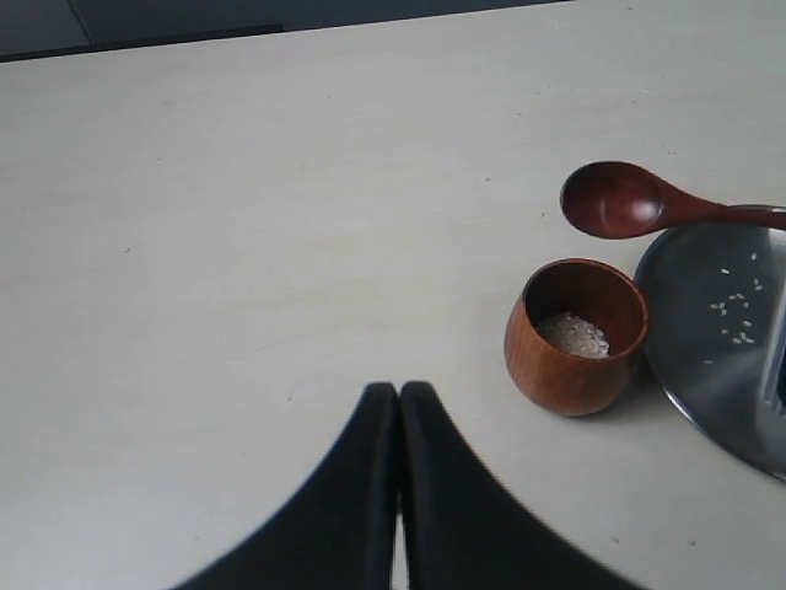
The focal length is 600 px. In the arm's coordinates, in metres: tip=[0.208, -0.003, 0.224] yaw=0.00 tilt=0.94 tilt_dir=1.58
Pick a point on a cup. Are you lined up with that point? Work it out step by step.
Cup: at (559, 368)
Where the gripper would land if it went straight down: (397, 580)
Error right in the image ~ 0.087 m
Error up in the image ~ 0.094 m
Image right, in the arm's axes = (cos(yaw), sin(yaw)) = (cos(0.00), sin(0.00)) = (1.000, 0.000)
Image up, in the arm's axes = (-sin(yaw), cos(yaw)) = (0.000, 1.000)
Move = error right * image right + error up * image up = 0.087 * (1.000, 0.000) + 0.094 * (0.000, 1.000) = (0.087, 0.094) m
New position = tip + move = (0.208, -0.003) + (0.087, 0.094) = (0.295, 0.091) m
Length of the move = sqrt(0.087**2 + 0.094**2) = 0.128 m
Lined up (within 0.02 m)? 0.128 >= 0.02, so no
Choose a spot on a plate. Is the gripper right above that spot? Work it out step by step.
Plate: at (714, 358)
Where the gripper would land if it went straight down: (397, 580)
Error right in the image ~ 0.204 m
Error up in the image ~ 0.128 m
Image right, in the arm's axes = (cos(yaw), sin(yaw)) = (cos(0.00), sin(0.00)) = (1.000, 0.000)
Image up, in the arm's axes = (-sin(yaw), cos(yaw)) = (0.000, 1.000)
Move = error right * image right + error up * image up = 0.204 * (1.000, 0.000) + 0.128 * (0.000, 1.000) = (0.204, 0.128) m
New position = tip + move = (0.208, -0.003) + (0.204, 0.128) = (0.412, 0.125) m
Length of the move = sqrt(0.204**2 + 0.128**2) = 0.241 m
Lined up (within 0.02 m)? 0.241 >= 0.02, so no
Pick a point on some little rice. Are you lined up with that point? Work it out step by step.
Little rice: at (575, 333)
Where the gripper would land if it went straight down: (397, 580)
Error right in the image ~ 0.114 m
Error up in the image ~ 0.138 m
Image right, in the arm's axes = (cos(yaw), sin(yaw)) = (cos(0.00), sin(0.00)) = (1.000, 0.000)
Image up, in the arm's axes = (-sin(yaw), cos(yaw)) = (0.000, 1.000)
Move = error right * image right + error up * image up = 0.114 * (1.000, 0.000) + 0.138 * (0.000, 1.000) = (0.114, 0.138) m
New position = tip + move = (0.208, -0.003) + (0.114, 0.138) = (0.322, 0.135) m
Length of the move = sqrt(0.114**2 + 0.138**2) = 0.179 m
Lined up (within 0.02 m)? 0.179 >= 0.02, so no
